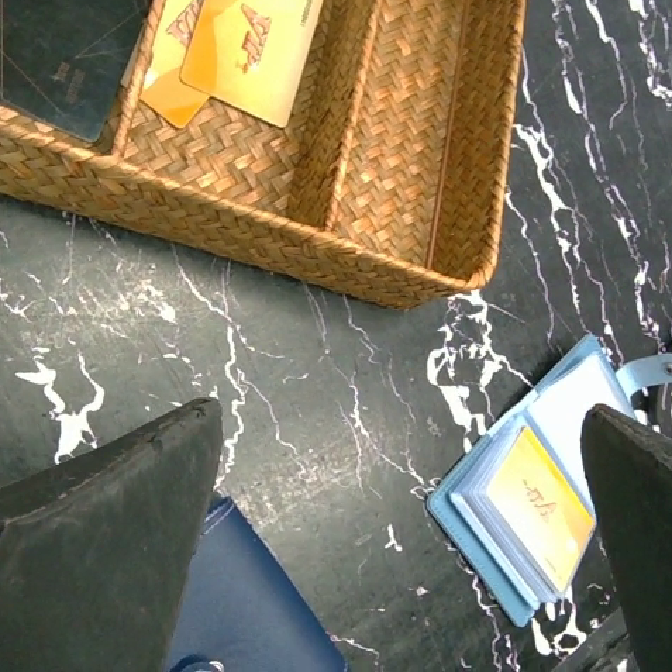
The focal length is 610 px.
Query: Is the basket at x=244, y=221 positioned to the left or right of the gripper in this frame?
[A] right
[B] left
Result: [B] left
